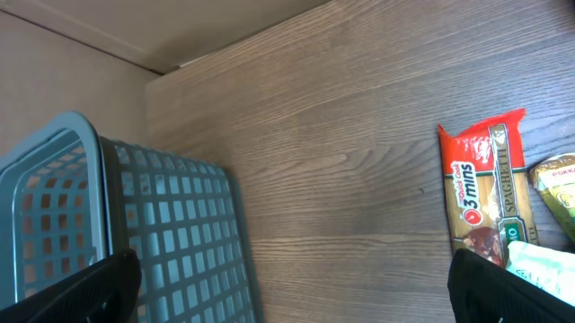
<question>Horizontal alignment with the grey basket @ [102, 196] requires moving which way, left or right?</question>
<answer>left</answer>
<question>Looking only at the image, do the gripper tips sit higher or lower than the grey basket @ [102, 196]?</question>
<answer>lower</answer>
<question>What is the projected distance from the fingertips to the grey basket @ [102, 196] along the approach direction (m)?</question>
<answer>0.171 m</answer>
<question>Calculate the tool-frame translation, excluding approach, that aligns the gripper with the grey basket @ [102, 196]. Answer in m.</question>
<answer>0.182 m left, 0.084 m down</answer>
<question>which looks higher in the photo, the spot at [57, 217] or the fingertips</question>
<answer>the spot at [57, 217]</answer>
